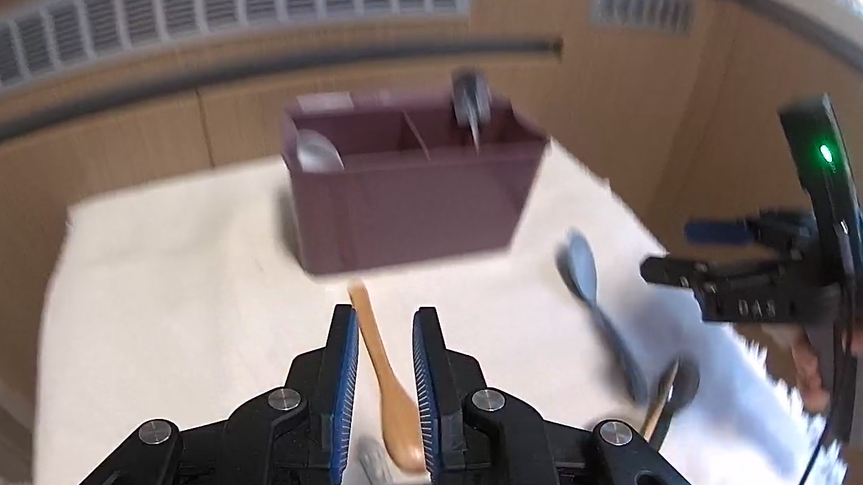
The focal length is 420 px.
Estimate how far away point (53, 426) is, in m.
0.194
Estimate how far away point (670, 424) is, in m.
0.212
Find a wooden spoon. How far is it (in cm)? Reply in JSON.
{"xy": [387, 394], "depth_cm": 24.3}
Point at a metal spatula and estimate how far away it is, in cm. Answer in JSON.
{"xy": [471, 105], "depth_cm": 32.4}
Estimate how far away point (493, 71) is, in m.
0.479
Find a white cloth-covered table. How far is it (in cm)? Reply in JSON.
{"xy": [174, 291], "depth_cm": 29.7}
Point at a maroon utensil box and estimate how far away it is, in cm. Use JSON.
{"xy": [415, 195], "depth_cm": 28.0}
